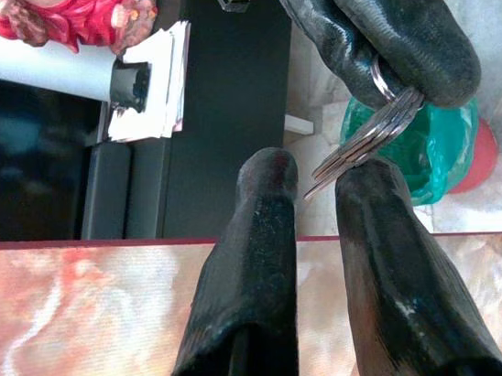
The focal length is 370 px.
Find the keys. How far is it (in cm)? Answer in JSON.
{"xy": [360, 144], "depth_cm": 9.1}
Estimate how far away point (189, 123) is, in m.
0.784
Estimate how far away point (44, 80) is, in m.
0.923
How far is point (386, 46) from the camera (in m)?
0.080
